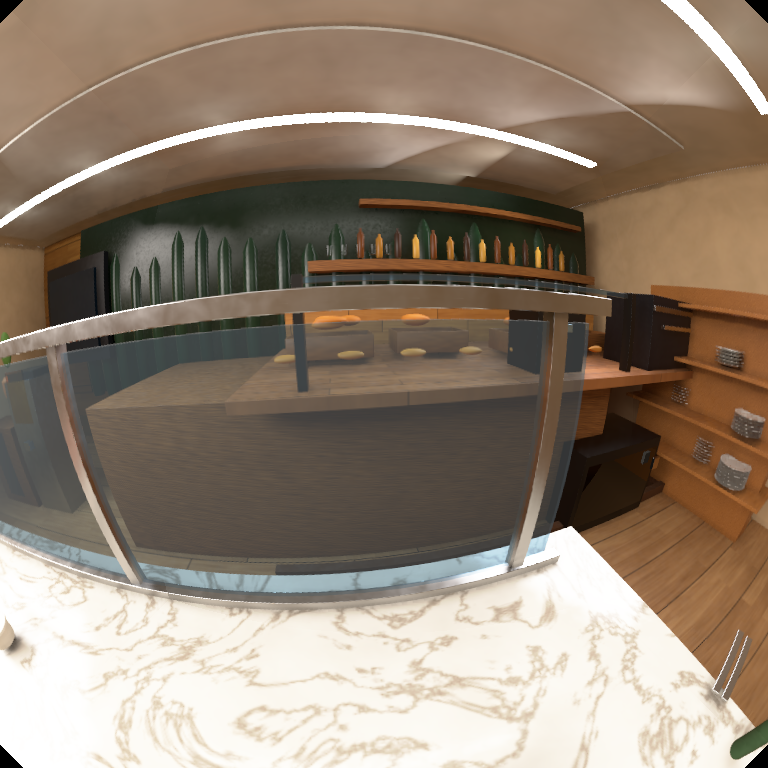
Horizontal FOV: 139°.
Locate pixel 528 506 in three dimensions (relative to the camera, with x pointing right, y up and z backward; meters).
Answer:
(0.350, -0.297, -0.676)

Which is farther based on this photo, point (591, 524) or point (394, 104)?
point (591, 524)

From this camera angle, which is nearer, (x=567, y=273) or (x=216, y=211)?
(x=216, y=211)

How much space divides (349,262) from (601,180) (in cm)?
317.0

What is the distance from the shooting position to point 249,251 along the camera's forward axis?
2.75 meters

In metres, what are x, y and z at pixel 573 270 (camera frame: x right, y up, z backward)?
(2.362, 1.415, -3.299)

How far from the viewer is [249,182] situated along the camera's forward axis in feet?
10.09

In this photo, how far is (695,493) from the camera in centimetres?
173.7

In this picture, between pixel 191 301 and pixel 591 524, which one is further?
pixel 591 524

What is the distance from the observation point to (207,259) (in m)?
2.73

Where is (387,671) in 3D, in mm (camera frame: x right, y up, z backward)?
(8, -618, -485)

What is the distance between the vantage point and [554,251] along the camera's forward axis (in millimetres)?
3243

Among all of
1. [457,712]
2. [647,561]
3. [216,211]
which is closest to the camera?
[457,712]

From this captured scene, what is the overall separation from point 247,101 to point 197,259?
1.70m

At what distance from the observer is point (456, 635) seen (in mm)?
570

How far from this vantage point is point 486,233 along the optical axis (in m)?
3.09

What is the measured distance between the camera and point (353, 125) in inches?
79.43

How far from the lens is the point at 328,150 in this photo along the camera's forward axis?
2.46m

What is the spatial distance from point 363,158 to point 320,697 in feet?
12.29

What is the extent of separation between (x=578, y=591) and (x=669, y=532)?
7.053ft

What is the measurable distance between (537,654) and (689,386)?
2.82 m

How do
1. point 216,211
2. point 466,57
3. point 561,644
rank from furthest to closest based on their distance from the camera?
point 216,211 > point 466,57 > point 561,644

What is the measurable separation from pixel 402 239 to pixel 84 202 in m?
3.80
